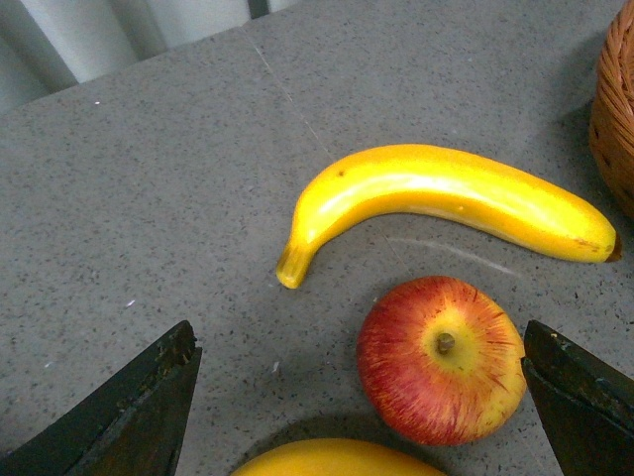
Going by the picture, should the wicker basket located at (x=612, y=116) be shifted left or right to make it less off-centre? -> Left
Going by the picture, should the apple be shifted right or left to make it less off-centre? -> Left
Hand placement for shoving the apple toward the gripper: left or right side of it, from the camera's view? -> Right
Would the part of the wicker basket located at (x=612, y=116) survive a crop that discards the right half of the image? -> No
